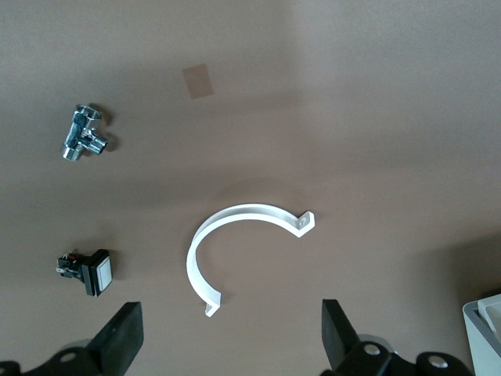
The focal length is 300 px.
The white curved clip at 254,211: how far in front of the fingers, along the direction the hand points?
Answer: Close to 19.2 centimeters.
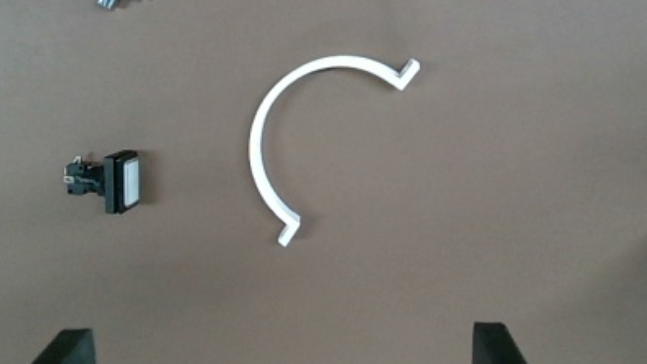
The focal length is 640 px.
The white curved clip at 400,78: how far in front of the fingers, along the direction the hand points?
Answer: Close to 39.1 centimeters.
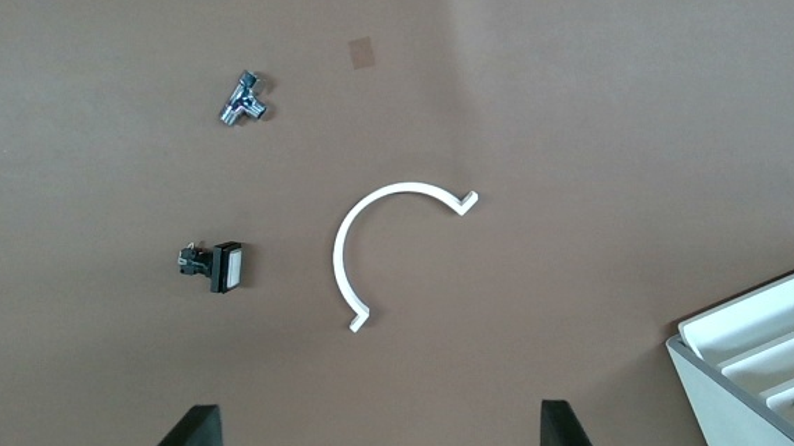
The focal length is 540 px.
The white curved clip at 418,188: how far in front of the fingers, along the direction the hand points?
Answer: Close to 42.4 centimeters.
